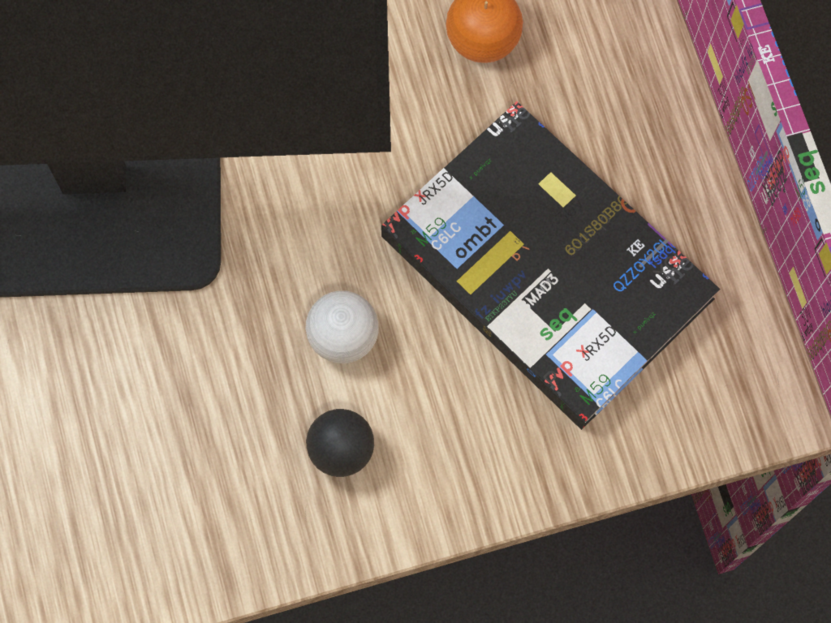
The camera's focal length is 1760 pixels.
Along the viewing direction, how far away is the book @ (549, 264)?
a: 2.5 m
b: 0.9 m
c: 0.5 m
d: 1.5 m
d
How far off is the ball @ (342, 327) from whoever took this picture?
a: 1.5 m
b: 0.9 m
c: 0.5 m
a
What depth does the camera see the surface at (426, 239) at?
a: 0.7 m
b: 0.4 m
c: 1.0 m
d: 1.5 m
d
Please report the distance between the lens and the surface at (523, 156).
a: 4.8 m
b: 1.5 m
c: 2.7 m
b
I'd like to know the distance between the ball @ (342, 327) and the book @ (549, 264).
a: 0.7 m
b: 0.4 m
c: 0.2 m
c
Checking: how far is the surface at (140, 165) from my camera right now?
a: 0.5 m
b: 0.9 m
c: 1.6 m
c
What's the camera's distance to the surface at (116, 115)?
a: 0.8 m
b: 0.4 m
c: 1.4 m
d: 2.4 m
c
